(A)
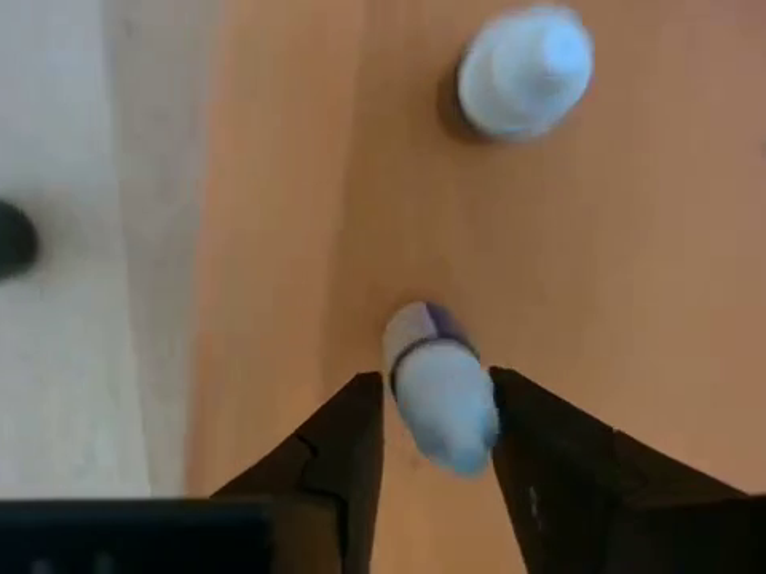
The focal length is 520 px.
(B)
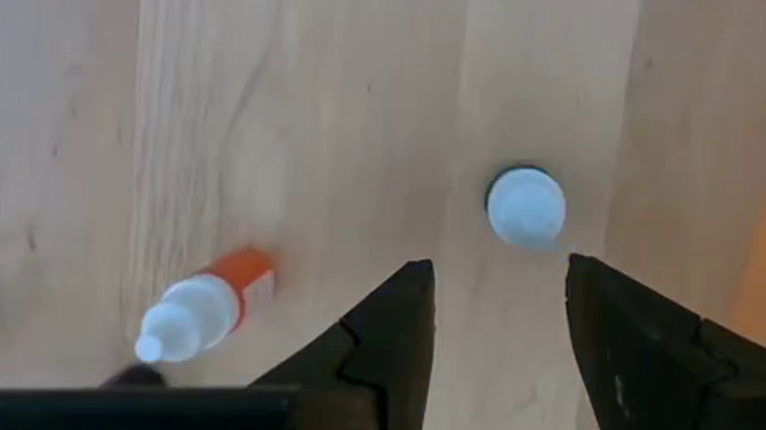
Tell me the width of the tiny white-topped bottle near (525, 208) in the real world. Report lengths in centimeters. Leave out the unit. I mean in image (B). 2.0
